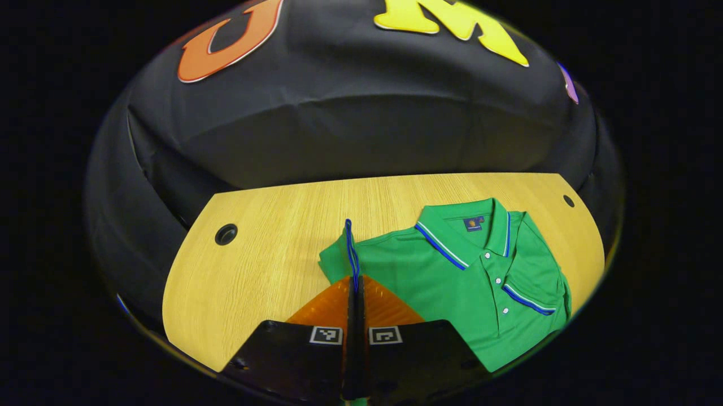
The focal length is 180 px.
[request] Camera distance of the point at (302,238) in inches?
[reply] 10.0 inches
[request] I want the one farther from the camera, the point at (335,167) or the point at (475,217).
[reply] The point at (335,167)
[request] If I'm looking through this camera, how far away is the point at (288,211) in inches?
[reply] 11.7 inches
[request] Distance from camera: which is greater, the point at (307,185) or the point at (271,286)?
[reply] The point at (307,185)
